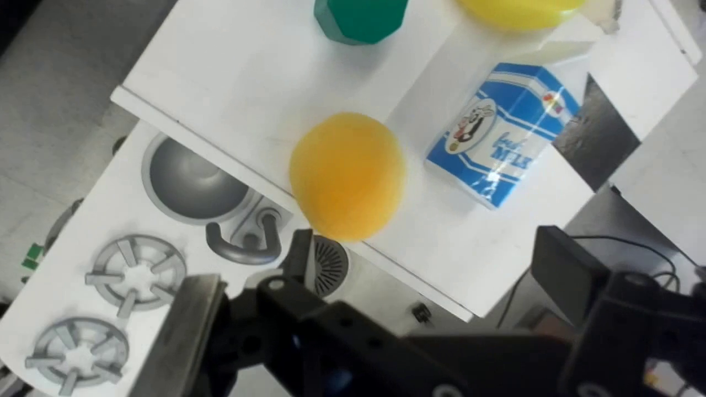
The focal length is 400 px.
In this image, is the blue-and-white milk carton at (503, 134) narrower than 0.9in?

no

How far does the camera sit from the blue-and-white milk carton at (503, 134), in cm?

Somewhere near 22.1cm.

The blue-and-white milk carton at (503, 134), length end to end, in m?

I'd put the blue-and-white milk carton at (503, 134) at 0.109m.

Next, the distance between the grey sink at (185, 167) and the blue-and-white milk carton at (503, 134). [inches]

Somewhere around 21.0in.

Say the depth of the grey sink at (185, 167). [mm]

Estimated at 630mm.

